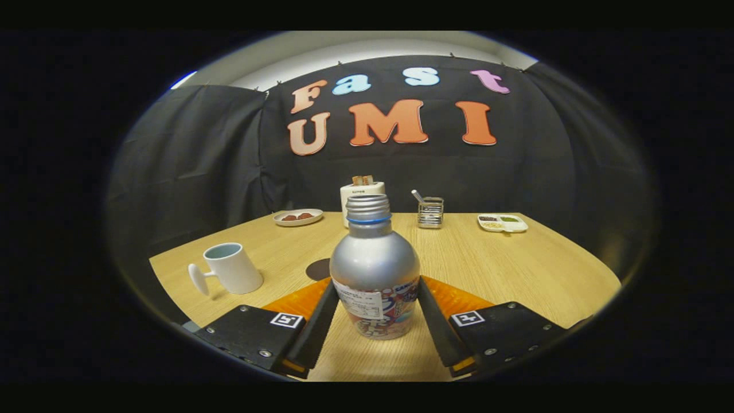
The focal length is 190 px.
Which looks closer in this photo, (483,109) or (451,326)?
(451,326)

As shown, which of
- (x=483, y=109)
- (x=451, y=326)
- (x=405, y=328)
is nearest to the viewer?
(x=451, y=326)

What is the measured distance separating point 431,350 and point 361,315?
93 millimetres

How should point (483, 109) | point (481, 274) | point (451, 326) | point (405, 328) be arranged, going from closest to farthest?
point (451, 326)
point (405, 328)
point (481, 274)
point (483, 109)

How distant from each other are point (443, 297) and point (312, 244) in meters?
0.406

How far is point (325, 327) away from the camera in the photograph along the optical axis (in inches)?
3.76

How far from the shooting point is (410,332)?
0.530 ft

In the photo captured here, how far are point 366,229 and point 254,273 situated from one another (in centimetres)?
25.0

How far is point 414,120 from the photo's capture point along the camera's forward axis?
2.284ft

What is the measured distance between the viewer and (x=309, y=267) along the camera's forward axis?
1.101 feet

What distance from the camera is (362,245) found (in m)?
0.115

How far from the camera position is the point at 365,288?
10.8cm

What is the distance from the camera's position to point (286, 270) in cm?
32.1

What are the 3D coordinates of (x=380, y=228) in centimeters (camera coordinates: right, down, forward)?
(0.4, 1.0, 11.6)

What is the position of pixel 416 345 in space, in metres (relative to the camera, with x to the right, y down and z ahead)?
(0.043, 0.151, 0.140)

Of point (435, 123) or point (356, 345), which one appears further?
point (435, 123)

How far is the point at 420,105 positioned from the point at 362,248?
31.86 inches

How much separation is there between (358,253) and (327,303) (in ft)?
0.146

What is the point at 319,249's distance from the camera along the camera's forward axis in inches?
16.67

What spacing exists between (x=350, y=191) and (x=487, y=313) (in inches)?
20.83

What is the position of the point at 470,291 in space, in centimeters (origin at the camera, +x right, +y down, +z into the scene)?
(14.1, 12.9, 22.4)

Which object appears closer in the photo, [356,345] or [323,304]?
[323,304]

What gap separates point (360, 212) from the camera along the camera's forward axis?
0.112 meters
